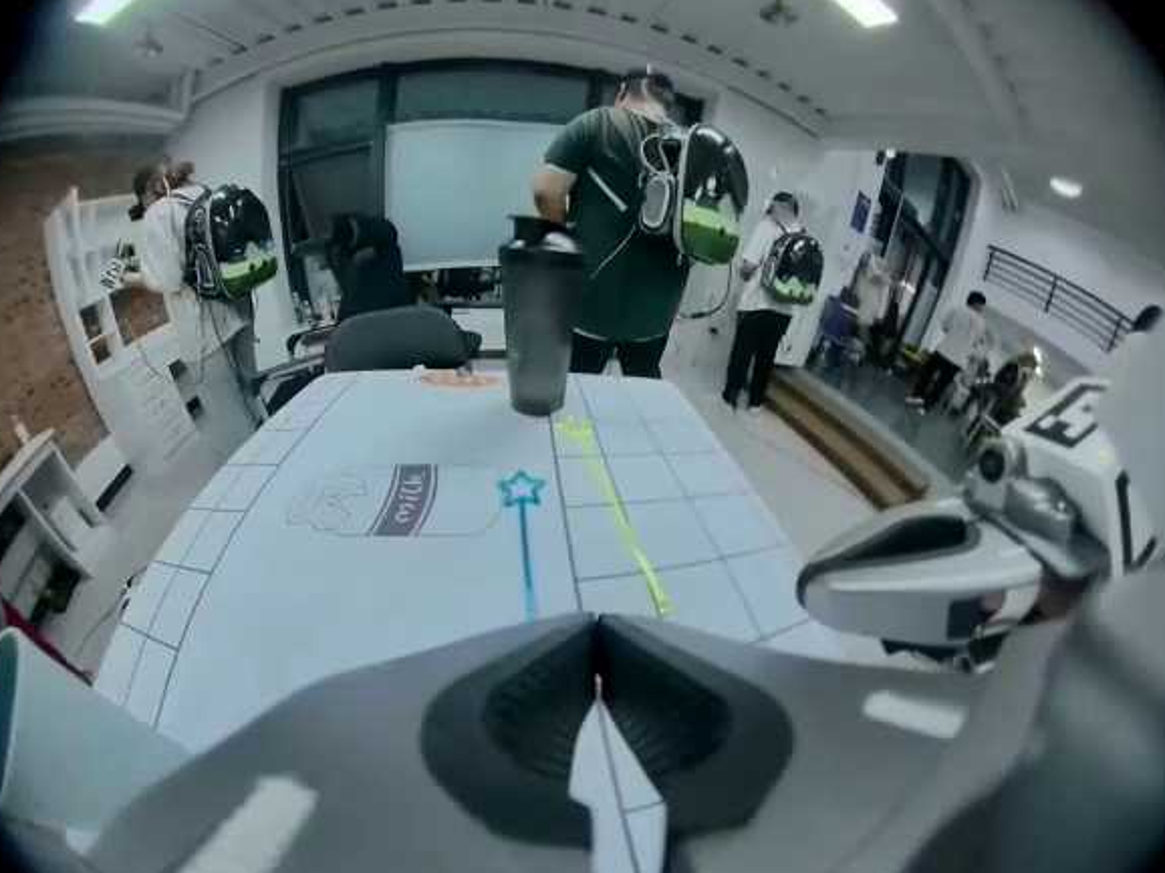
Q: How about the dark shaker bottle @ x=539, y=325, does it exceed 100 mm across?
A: No.
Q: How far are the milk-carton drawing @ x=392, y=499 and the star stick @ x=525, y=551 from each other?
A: 129 mm.
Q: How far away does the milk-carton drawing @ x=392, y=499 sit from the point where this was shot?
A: 233 mm.
